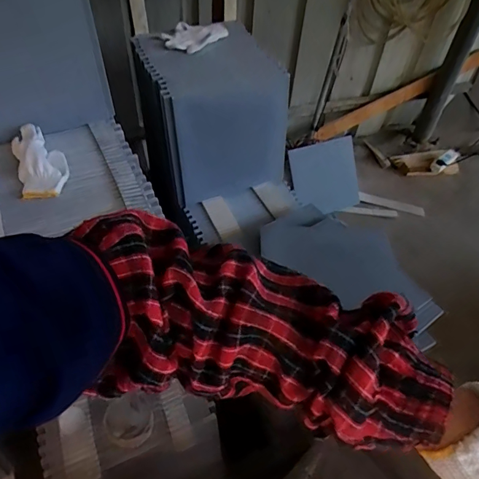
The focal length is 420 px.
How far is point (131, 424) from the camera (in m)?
0.73
